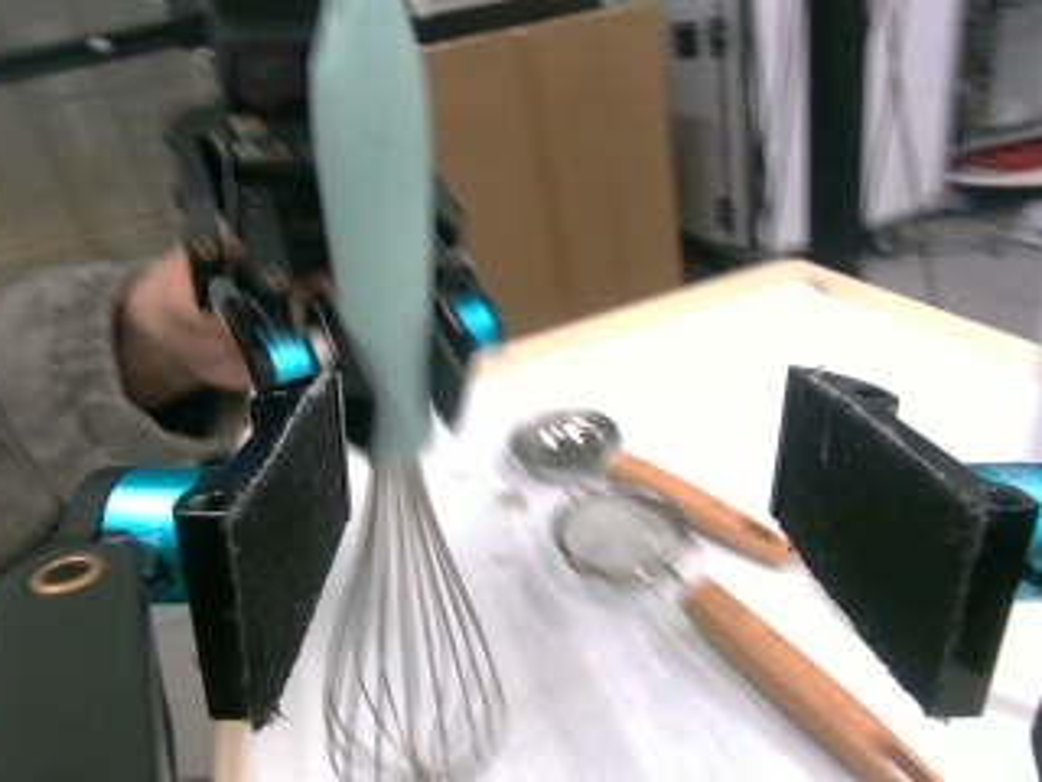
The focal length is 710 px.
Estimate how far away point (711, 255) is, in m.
2.353
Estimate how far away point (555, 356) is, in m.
0.629
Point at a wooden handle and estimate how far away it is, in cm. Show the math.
Location: (835, 721)
Opposite edges: (786, 710), (821, 671)
Span in pixels = √((821 − 786)² + (710 − 671)²) = 52 px
Real span ≈ 2.0 cm
Depth = focal length × real span ÷ span in pixels = 710 × 2.0 ÷ 52 = 27.3 cm
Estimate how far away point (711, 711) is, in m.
0.292
